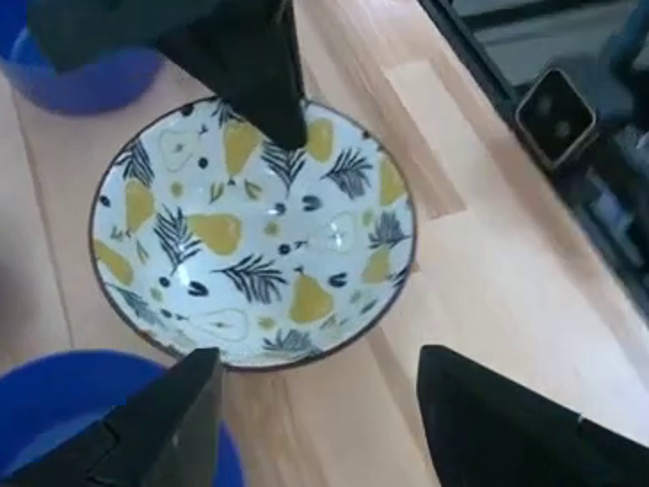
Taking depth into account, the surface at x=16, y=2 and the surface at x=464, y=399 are 369 millimetres apart.
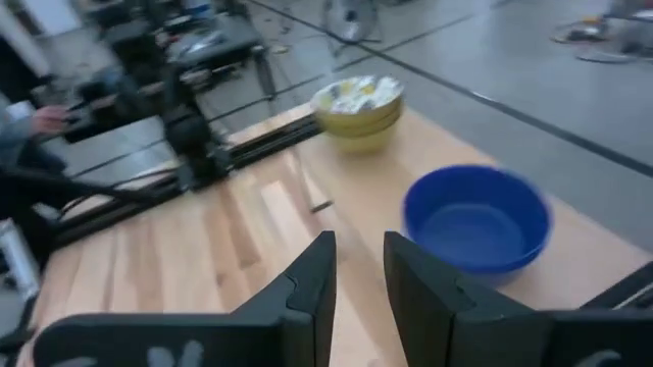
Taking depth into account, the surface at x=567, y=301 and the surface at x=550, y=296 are 12 millimetres apart.
